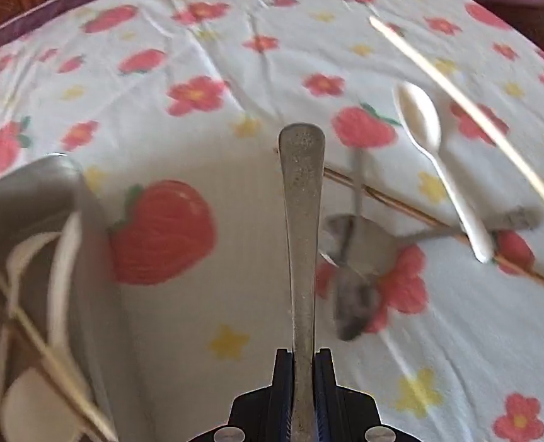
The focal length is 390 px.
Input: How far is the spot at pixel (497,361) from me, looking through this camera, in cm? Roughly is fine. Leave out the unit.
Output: 18
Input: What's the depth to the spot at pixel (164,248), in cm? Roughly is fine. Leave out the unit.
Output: 24
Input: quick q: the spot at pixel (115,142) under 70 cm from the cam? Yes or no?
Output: yes
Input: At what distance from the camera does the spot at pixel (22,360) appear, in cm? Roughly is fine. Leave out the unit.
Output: 20
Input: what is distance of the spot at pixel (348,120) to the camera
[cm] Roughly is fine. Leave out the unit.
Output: 29
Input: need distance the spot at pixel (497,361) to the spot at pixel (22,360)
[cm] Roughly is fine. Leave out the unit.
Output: 29
